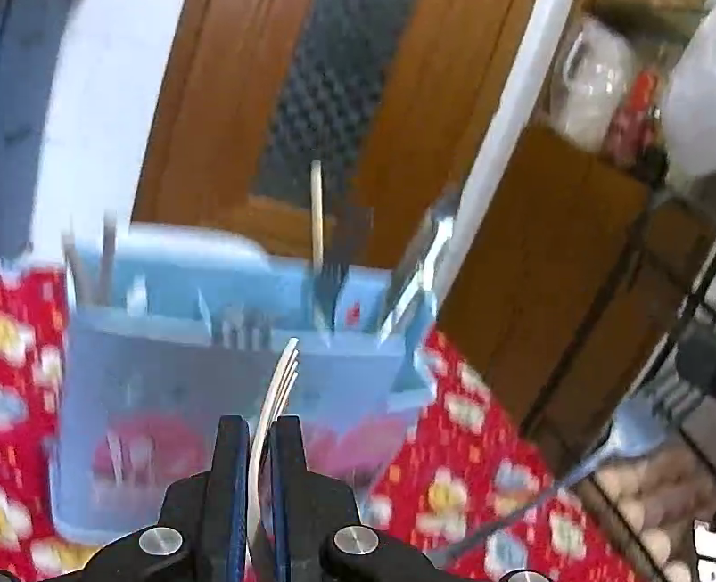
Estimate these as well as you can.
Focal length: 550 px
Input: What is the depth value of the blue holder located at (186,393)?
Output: 21.1cm
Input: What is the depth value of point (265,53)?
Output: 128.6cm
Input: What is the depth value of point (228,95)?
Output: 131.9cm
